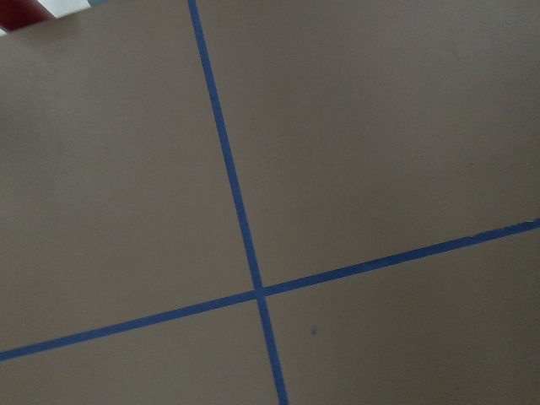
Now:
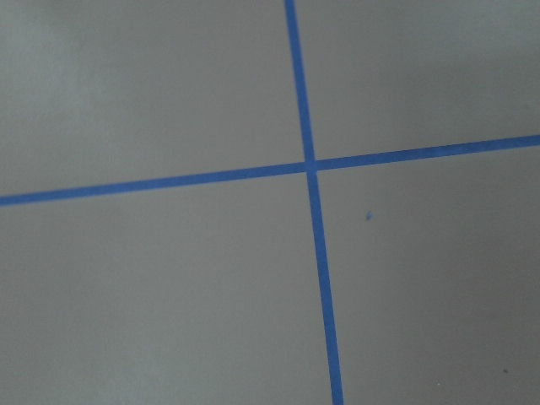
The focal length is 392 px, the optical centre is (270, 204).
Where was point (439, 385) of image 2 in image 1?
out of view
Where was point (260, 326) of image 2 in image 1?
out of view
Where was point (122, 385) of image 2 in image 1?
out of view
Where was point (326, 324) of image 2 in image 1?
out of view
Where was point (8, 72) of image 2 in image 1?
out of view
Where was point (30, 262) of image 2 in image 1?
out of view
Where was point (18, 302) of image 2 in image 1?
out of view
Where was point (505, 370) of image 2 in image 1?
out of view
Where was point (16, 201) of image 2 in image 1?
out of view
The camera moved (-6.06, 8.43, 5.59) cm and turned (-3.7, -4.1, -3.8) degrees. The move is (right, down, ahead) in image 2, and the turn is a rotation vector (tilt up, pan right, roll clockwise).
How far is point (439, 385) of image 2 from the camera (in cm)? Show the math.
Match in image 1: out of view, so can't triangulate
Estimated depth: about 35.9 cm
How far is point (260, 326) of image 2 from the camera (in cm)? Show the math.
Match in image 1: out of view, so can't triangulate
Estimated depth: about 37.2 cm
